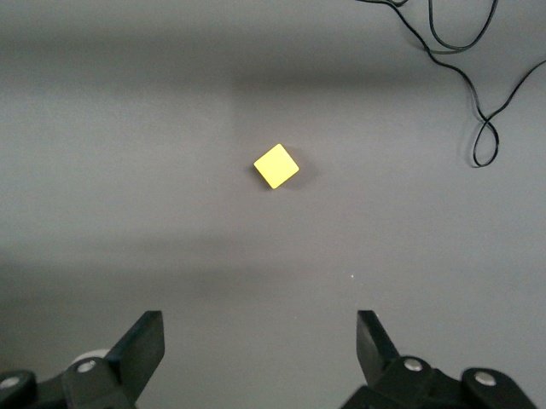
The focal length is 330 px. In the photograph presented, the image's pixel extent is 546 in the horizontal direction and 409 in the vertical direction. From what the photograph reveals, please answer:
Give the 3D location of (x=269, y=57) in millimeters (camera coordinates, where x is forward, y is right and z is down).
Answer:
(522, -10, -236)

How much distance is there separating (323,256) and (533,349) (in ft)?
1.36

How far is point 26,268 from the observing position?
0.59 m

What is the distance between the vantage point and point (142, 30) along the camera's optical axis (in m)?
0.52

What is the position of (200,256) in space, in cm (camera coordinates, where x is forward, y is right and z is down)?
(57.8, -13.0, 8.8)

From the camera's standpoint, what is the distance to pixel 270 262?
1.886 feet

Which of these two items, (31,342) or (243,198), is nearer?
(243,198)

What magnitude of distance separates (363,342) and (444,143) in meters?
0.49

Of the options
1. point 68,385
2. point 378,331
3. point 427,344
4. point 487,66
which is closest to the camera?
point 68,385

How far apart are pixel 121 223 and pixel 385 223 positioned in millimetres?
454

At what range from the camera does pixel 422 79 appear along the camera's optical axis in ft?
1.70

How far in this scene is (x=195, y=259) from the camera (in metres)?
0.58

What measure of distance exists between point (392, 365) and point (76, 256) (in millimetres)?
621

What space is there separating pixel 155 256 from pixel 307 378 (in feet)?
1.17

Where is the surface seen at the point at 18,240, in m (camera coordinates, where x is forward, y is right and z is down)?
(0.585, -0.460, 0.063)

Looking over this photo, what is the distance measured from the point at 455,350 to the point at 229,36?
0.67 meters

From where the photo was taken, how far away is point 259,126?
1.769 ft

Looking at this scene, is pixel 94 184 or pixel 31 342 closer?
pixel 94 184

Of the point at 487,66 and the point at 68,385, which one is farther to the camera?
the point at 487,66

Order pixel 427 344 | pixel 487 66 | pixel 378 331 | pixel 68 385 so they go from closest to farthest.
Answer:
pixel 68 385, pixel 378 331, pixel 487 66, pixel 427 344

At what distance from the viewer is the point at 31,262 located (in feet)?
1.94

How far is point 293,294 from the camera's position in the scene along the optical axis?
1.913 feet

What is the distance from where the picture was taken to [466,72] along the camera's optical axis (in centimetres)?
51.5
